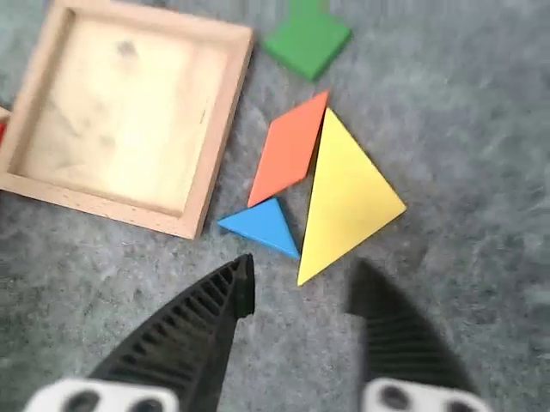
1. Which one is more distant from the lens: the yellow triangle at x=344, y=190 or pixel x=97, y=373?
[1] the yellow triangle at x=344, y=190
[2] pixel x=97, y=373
1
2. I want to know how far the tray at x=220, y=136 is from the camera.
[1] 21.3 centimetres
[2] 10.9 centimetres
1
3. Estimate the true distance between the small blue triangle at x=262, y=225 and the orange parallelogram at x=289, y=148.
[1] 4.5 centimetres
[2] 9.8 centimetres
1
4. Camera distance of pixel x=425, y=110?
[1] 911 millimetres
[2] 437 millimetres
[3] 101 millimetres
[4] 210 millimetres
4
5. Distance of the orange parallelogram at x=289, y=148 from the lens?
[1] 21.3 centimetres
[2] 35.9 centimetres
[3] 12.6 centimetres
1
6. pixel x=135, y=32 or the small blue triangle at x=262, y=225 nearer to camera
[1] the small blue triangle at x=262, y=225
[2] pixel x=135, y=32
1
